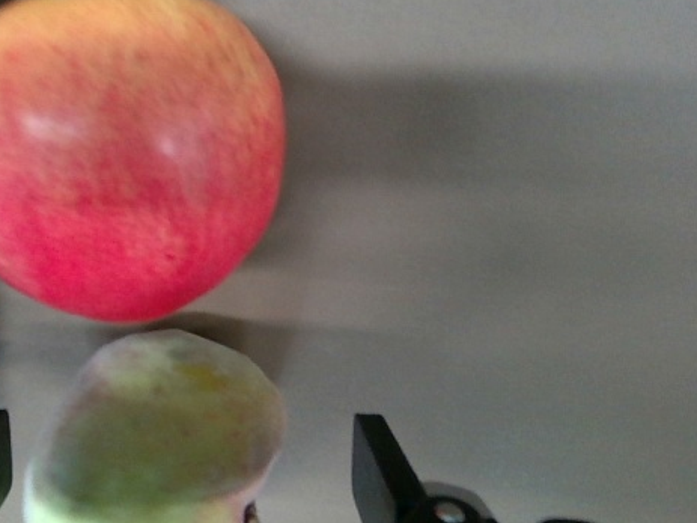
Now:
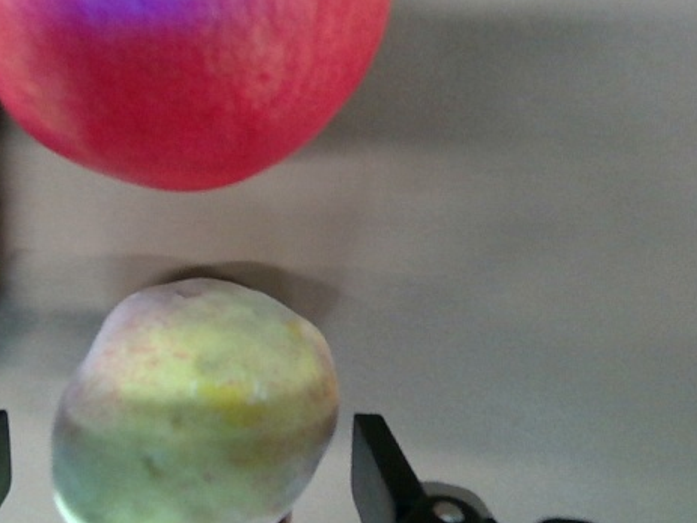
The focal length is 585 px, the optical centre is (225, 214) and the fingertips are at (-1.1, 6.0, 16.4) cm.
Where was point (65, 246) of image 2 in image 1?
[39, 338]
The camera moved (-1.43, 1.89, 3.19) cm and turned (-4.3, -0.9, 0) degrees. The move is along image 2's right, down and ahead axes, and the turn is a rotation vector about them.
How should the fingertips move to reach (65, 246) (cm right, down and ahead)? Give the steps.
Match in image 1: (39, 338)
Lens distortion: small
Corrected for the turn = (39, 338) rotated by (4.3, 0.9, 0) degrees = (51, 292)
Disparity in y = 292 - 246 = 46 px
Pixels from centre = 292 - 214 = 78 px
Depth = (focal length · move down - pixels from centre · move ahead) / disparity = (585 · 1.89 - 78 · 3.19) / 46 = (1105.65 - 248.82) / 46 = 856.83 / 46 = 18.6 cm
Right of the camera = (x - centre x) · depth / focal length = (65 - 225) · 18.6 / 585 = -5.1 cm
Down from the camera = (y - centre y) · depth / focal length = (246 - 214) · 18.6 / 585 = 1.0 cm
From the fingertips = (right, down, depth) - fingertips = (-5.1, 1.0, 18.6) - (-1.1, 6.0, 16.4) = (-4.0, -5.0, 2.2) cm
Between the fingers? no
